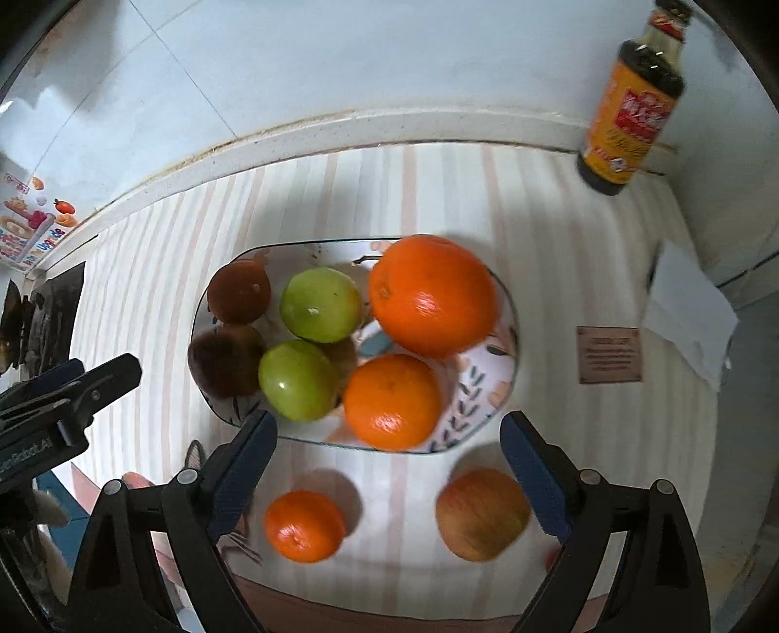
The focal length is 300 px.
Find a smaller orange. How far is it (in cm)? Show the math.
Location: (392, 402)
Opposite edges: (347, 382), (438, 422)
Span in pixels = sqrt((438 - 347)**2 + (422 - 382)**2) = 99 px
True span ~ 6.1 cm
Distance = focal length * true span / span in pixels = 300 * 6.1 / 99 = 18.5 cm
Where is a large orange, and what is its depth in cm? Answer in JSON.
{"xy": [431, 294], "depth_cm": 16.2}
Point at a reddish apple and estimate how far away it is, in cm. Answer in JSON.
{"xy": [482, 514], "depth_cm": 15.1}
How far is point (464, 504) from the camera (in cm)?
15.9
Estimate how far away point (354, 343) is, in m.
0.237
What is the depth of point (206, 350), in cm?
18.6
